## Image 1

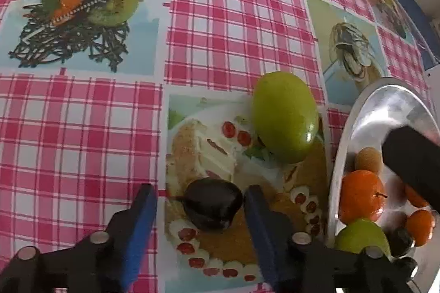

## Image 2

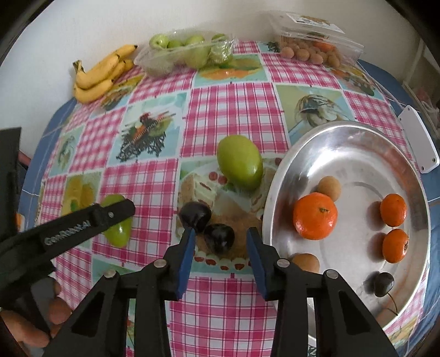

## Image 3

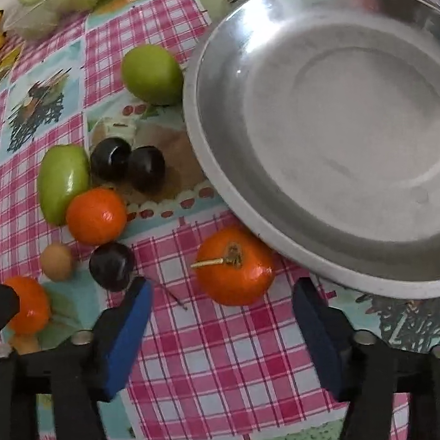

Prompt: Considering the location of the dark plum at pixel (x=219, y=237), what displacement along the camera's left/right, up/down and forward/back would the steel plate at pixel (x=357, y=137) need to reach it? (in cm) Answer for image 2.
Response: 15.7 to the left; 9.7 down; 0.6 back

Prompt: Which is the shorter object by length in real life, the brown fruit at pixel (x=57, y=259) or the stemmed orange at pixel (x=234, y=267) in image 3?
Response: brown fruit

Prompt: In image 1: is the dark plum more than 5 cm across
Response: nope

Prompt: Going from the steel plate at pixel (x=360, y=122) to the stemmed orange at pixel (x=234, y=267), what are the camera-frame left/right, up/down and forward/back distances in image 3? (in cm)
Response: 8.1 to the left; 7.8 down; 3.8 back

